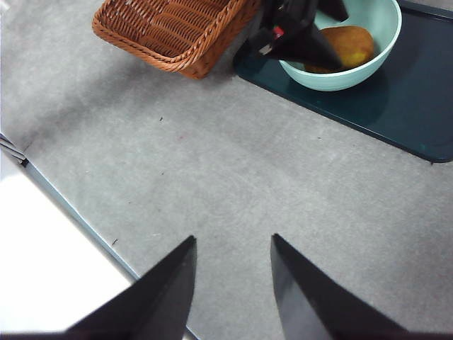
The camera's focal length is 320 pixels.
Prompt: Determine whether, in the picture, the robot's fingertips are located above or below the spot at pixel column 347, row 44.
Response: Below

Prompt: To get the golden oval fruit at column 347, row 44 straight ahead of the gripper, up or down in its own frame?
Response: Up

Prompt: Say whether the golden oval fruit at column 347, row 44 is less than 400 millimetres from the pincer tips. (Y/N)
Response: Y

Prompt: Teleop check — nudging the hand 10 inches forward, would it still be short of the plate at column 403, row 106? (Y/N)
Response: N

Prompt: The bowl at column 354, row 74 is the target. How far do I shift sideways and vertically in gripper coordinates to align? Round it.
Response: Right by 11 centimetres; up by 5 centimetres

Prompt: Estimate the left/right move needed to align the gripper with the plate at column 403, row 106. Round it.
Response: Right by 17 centimetres

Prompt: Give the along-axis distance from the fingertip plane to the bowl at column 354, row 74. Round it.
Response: 20 centimetres

